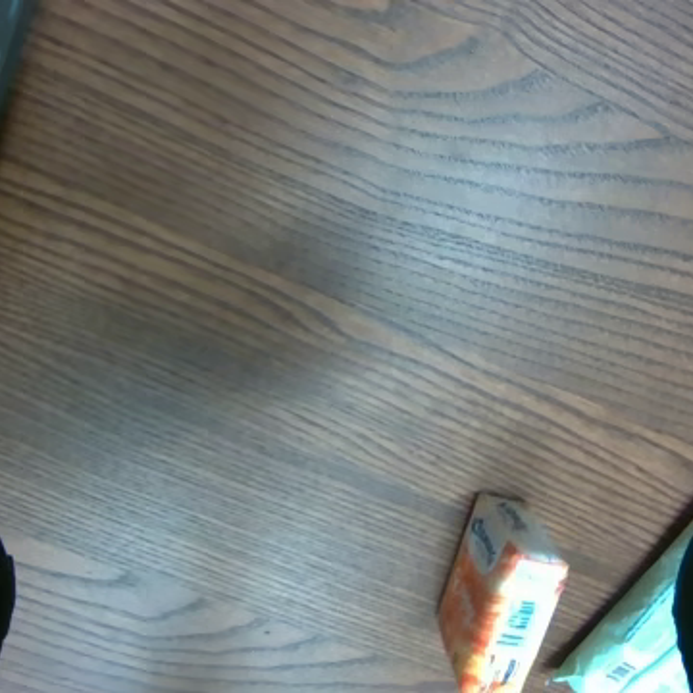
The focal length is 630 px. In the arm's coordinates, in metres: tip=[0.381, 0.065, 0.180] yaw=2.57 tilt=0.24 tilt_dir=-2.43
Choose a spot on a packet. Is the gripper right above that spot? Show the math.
Packet: at (628, 657)
Going straight down, the gripper lands at: (302, 331)
Error right in the image ~ 0.161 m
Error up in the image ~ -0.162 m
Image right, in the arm's axes = (cos(yaw), sin(yaw)) = (cos(2.57), sin(2.57)) = (-0.841, 0.541)
Image up, in the arm's axes = (-sin(yaw), cos(yaw)) = (-0.541, -0.841)
Move = error right * image right + error up * image up = 0.161 * (-0.841, 0.541) + (-0.162) * (-0.541, -0.841) = (-0.048, 0.223) m
Target = tip + move = (0.381, 0.065) + (-0.048, 0.223) = (0.333, 0.288) m
Length of the move = sqrt((-0.048)**2 + 0.223**2) = 0.228 m
Lined up (within 0.02 m)? 0.228 >= 0.02, so no
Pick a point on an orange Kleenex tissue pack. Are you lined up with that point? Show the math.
Orange Kleenex tissue pack: at (509, 570)
Going straight down, the gripper lands at: (302, 331)
Error right in the image ~ 0.083 m
Error up in the image ~ -0.089 m
Image right, in the arm's axes = (cos(yaw), sin(yaw)) = (cos(2.57), sin(2.57)) = (-0.841, 0.541)
Image up, in the arm's axes = (-sin(yaw), cos(yaw)) = (-0.541, -0.841)
Move = error right * image right + error up * image up = 0.083 * (-0.841, 0.541) + (-0.089) * (-0.541, -0.841) = (-0.022, 0.120) m
Target = tip + move = (0.381, 0.065) + (-0.022, 0.120) = (0.359, 0.185) m
Length of the move = sqrt((-0.022)**2 + 0.120**2) = 0.122 m
Lined up (within 0.02 m)? 0.122 >= 0.02, so no
